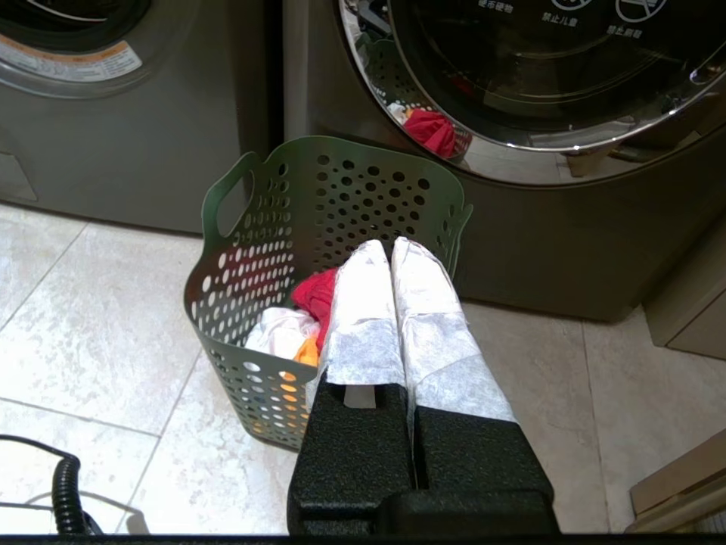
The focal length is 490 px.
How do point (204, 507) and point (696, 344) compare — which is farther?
point (696, 344)

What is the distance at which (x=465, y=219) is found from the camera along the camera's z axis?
580 millimetres

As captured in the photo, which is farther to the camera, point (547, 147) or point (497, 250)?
point (497, 250)

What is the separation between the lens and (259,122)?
0.786 meters

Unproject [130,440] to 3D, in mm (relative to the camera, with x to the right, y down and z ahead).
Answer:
(-340, 245, 705)

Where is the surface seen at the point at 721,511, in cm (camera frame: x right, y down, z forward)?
(36.7, 24.5, 50.9)

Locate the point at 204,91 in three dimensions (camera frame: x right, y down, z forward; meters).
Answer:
(-0.241, -0.276, 0.737)

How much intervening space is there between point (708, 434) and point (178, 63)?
3.368 ft

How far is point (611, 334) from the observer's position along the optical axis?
0.932m

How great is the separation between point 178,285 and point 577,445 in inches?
28.83

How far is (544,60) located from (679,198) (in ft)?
0.979

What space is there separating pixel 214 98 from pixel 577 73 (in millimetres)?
512

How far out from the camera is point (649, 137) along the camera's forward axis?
0.633m

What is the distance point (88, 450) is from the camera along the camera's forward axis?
0.690 metres

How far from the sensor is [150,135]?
0.802 m

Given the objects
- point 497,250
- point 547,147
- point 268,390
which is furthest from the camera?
point 497,250

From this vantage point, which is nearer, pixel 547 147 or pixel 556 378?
pixel 547 147

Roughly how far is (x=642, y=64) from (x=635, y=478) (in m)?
0.595

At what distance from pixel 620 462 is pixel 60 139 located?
106.2 cm

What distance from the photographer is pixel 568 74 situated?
2.020 feet

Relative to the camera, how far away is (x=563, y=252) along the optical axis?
32.09 inches

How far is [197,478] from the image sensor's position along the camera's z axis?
2.235ft

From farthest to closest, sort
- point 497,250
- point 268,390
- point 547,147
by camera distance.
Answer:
point 497,250 > point 547,147 > point 268,390
